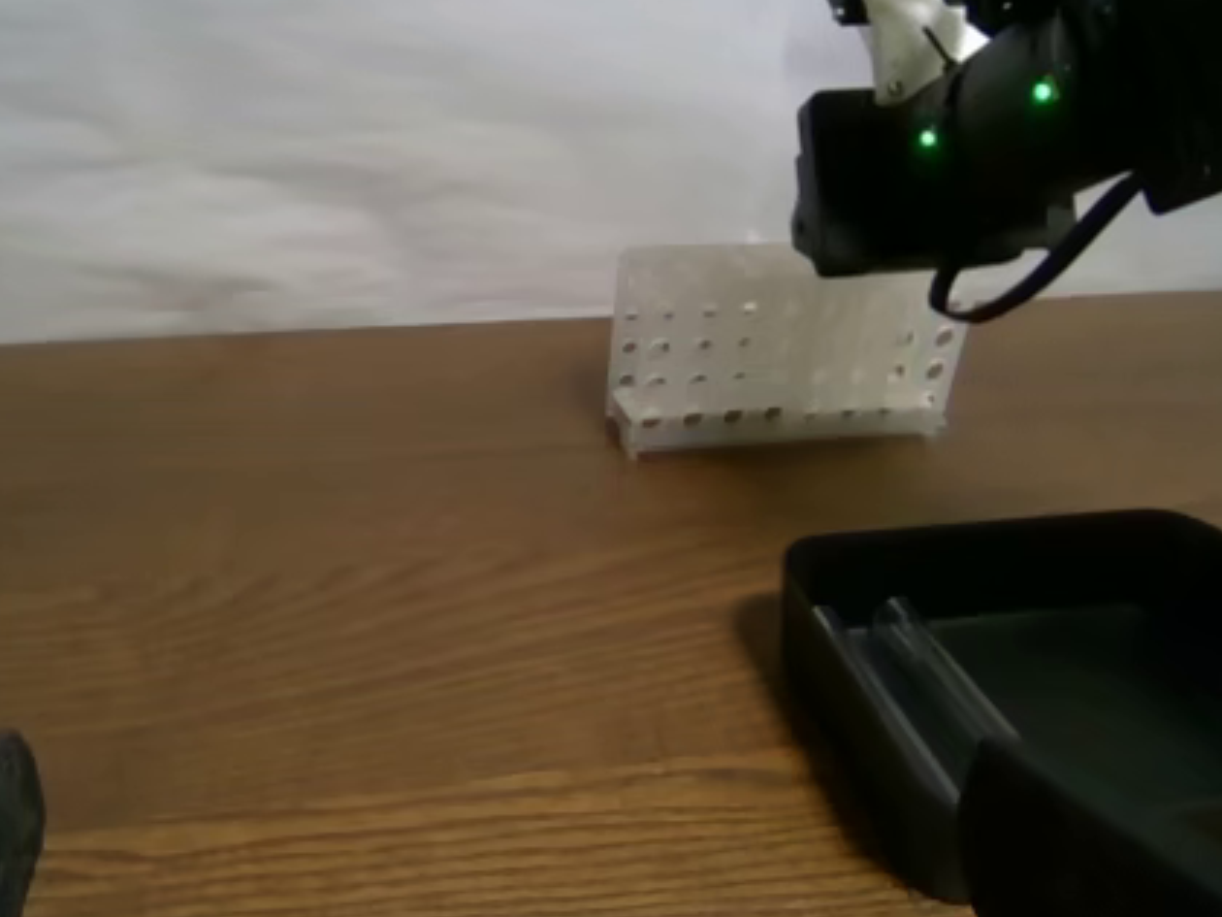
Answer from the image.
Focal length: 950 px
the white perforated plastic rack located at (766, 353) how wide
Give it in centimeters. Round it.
Just about 10 cm.
